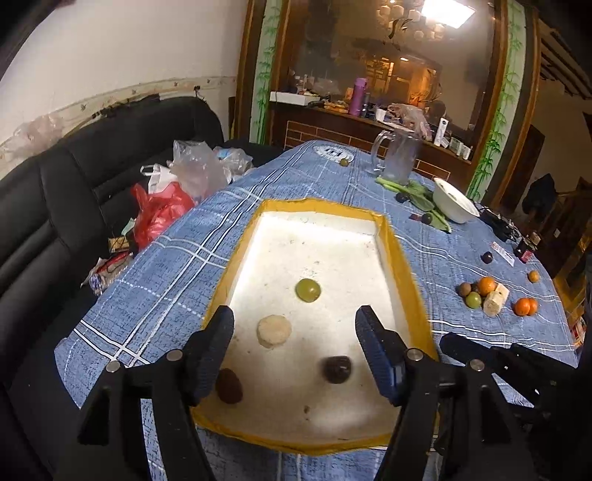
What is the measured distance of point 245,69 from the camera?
1.08m

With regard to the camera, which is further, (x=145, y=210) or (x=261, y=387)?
(x=145, y=210)

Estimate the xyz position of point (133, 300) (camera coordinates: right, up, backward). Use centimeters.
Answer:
(-16.4, -5.2, -18.4)

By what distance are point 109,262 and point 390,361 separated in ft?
2.77

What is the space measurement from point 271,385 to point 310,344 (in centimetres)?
5.6

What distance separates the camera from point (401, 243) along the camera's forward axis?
339 millimetres

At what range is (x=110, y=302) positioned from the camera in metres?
0.18

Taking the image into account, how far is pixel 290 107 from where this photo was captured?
1.12 meters

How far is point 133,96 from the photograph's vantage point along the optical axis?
0.72 meters

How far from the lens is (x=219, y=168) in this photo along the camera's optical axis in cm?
70.9

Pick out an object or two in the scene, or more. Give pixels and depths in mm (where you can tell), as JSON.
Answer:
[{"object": "tray", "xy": [399, 259], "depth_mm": 258}, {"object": "pale slice", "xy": [273, 331], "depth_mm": 190}, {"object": "dark plum", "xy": [335, 369]}, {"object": "green grape", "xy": [308, 291], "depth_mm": 231}, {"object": "red date", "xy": [228, 385], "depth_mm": 154}]

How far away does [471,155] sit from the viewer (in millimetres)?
892

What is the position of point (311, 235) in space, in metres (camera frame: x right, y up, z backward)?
(0.023, 0.020, -0.328)

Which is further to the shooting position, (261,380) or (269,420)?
(261,380)

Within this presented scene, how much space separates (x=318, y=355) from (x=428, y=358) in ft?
0.46

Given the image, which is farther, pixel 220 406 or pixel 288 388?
pixel 288 388

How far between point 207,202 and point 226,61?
1.56 m

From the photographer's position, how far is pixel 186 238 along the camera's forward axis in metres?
0.27
